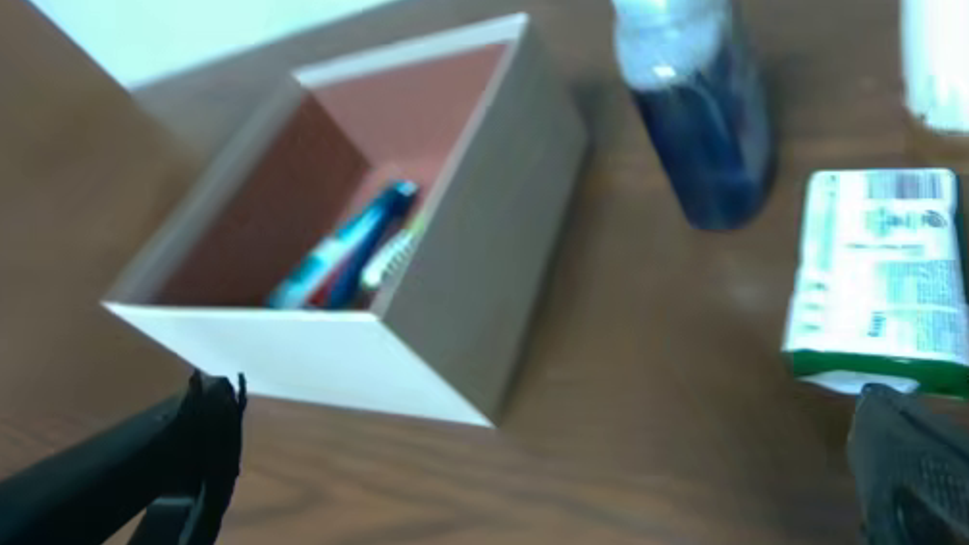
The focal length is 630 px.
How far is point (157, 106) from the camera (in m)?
0.84
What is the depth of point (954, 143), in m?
0.25
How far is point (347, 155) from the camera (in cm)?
44.8
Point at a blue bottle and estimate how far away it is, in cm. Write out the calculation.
Pixel: (682, 45)
Endpoints: (619, 60), (739, 23)
Apparent size = sqrt((739 - 619)^2 + (60 - 23)^2) = 126 px
True size: about 5.1 cm
Depth = focal length * true size / apparent size = 630 * 5.1 / 126 = 25.5 cm
